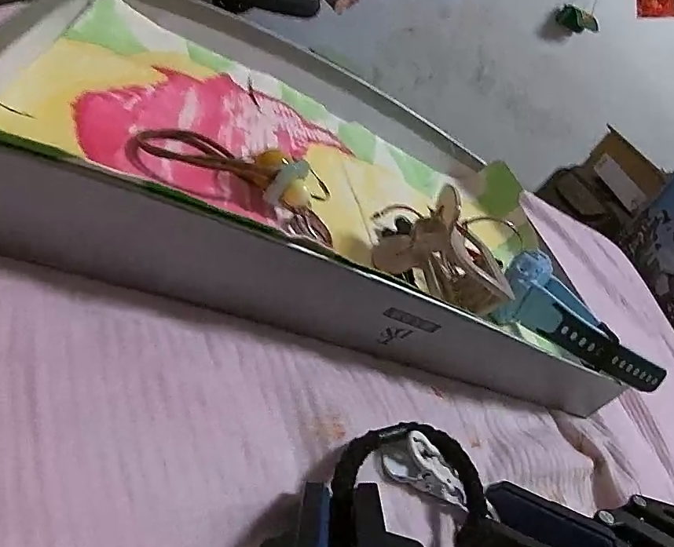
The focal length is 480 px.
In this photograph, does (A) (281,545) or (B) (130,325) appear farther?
(B) (130,325)

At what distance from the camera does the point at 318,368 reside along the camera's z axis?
0.146m

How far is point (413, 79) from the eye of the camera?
85.14 inches

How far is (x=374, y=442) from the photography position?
12.5cm

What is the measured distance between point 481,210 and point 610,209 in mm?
1319

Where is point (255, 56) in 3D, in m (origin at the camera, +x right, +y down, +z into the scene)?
(-0.057, -0.159, 0.321)

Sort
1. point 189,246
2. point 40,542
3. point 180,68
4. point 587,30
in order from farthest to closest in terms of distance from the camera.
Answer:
point 587,30
point 180,68
point 189,246
point 40,542

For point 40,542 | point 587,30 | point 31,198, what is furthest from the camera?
point 587,30

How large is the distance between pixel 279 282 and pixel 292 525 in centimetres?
6.7

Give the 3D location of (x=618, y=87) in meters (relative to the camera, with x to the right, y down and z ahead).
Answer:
(1.579, -1.161, 2.312)

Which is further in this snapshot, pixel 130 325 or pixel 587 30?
pixel 587 30

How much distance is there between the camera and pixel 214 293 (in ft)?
0.441

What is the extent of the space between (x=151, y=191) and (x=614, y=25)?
110.52 inches

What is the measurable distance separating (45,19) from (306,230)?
172 millimetres

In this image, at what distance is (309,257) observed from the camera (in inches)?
5.20

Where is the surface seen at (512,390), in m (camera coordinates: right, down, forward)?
(0.081, 0.051, 0.206)

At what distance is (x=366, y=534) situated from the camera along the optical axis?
0.287 feet

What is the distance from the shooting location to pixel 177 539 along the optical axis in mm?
80

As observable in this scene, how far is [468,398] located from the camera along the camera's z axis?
7.33 inches

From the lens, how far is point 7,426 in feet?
0.256

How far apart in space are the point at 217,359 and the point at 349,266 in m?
0.045

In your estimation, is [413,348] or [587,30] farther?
[587,30]

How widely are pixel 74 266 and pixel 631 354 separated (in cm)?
25.2
